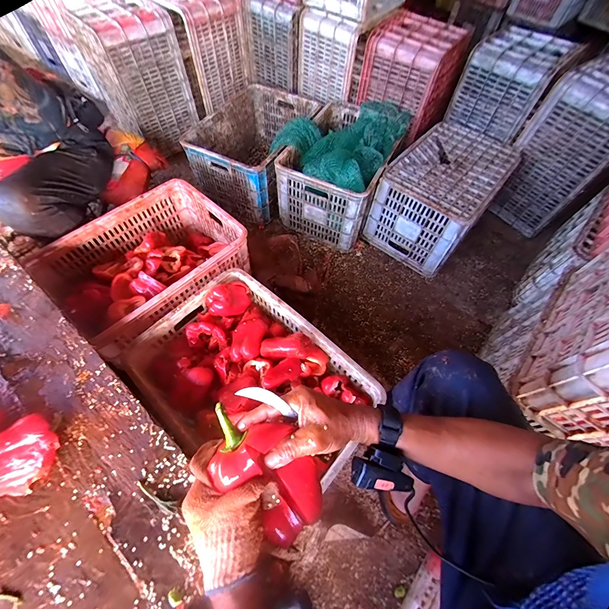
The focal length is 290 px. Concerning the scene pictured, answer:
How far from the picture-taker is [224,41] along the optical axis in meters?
1.32

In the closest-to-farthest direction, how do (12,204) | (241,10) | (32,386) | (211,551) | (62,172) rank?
(211,551)
(32,386)
(12,204)
(62,172)
(241,10)

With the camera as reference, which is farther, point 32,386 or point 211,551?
point 32,386

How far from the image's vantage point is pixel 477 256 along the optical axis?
3.933 feet

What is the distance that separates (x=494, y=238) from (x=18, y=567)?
161.2cm

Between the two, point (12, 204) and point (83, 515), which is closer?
point (83, 515)

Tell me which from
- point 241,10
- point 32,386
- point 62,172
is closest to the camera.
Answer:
point 32,386

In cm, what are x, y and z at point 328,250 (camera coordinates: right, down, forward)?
(9.7, -22.2, 119.4)

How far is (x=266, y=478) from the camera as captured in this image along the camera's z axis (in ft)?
1.05

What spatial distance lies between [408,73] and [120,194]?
1148 millimetres

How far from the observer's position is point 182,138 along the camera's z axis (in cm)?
111.5

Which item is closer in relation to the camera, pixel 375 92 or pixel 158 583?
pixel 158 583

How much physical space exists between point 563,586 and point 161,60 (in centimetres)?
174.4

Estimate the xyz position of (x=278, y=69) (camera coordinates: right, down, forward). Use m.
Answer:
(-0.121, -1.114, 1.384)

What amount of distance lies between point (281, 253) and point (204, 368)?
0.61 meters

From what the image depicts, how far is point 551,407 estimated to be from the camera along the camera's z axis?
57.4cm

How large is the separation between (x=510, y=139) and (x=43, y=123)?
154.2cm

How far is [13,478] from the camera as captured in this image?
1.431 ft

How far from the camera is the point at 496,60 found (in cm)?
100.7

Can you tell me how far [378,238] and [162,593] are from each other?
1.14 metres

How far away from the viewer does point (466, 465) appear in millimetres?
354

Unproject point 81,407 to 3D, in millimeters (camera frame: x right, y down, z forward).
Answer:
(-395, 183, 519)

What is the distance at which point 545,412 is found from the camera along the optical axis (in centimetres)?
59.4
